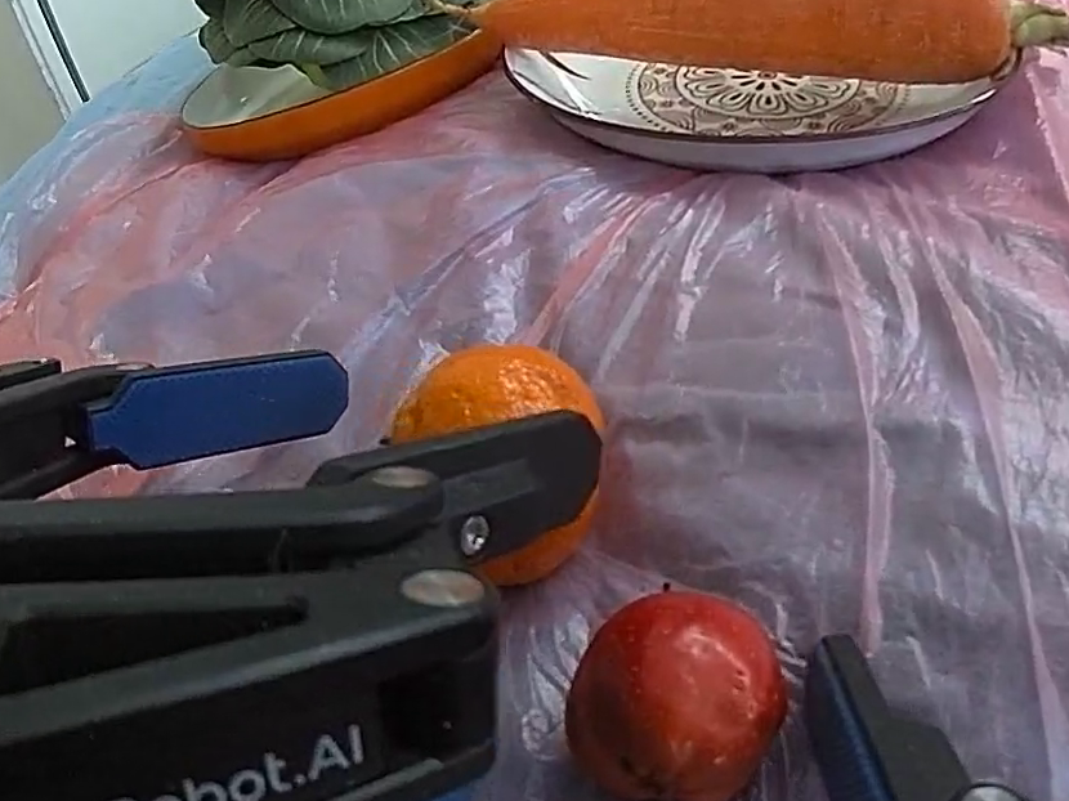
Reading the picture upward from its lower edge, which comes last, the red fruit @ (674, 708) or the orange @ (481, 383)?
the orange

If a line-scan sensor read this frame column by column starting from the right edge, which would it capture first, the orange @ (481, 383) or the red fruit @ (674, 708)?
the red fruit

